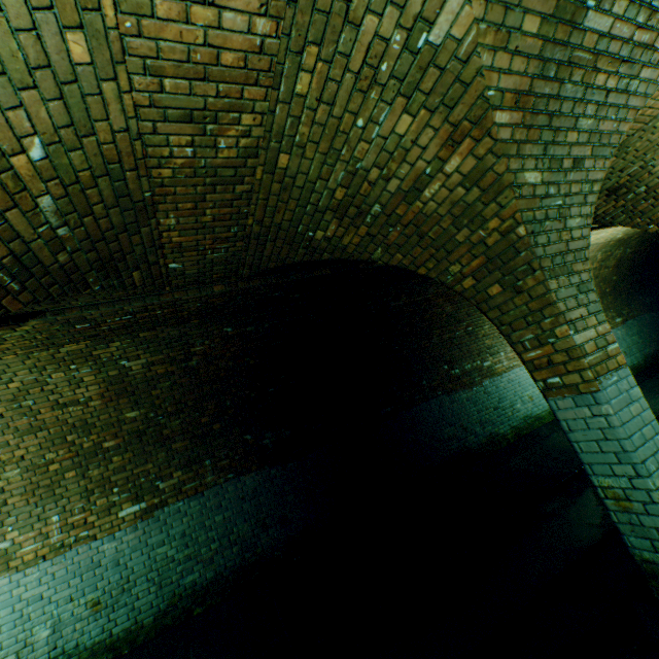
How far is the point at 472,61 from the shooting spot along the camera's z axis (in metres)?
1.93

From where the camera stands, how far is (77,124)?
6.12 feet

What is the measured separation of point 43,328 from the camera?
364cm

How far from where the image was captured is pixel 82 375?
4789mm

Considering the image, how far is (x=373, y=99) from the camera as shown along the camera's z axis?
2227 millimetres

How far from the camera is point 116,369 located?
498 centimetres

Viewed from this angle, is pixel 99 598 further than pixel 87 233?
Yes

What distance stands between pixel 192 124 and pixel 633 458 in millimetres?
3899

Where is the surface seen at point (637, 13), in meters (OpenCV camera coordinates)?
(2.12, -2.17, 2.27)

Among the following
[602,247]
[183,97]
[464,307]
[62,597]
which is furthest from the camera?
[602,247]

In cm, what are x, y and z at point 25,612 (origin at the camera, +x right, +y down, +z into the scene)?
(-417, 387, 451)

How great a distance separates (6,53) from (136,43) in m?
0.55

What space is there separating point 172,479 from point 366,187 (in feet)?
18.1

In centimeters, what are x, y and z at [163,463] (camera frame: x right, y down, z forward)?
(-282, 227, 558)

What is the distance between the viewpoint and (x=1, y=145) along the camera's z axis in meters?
1.70

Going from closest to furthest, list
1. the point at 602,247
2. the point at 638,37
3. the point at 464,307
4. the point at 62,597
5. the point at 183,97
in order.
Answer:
1. the point at 183,97
2. the point at 638,37
3. the point at 62,597
4. the point at 464,307
5. the point at 602,247

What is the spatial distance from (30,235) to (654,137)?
7025 mm

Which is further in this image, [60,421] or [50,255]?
[60,421]

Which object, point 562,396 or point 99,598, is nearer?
point 562,396

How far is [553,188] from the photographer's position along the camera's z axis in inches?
103

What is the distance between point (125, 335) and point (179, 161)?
124 inches

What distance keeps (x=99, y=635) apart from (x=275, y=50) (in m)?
7.21

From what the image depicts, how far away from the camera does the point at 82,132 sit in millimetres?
1919
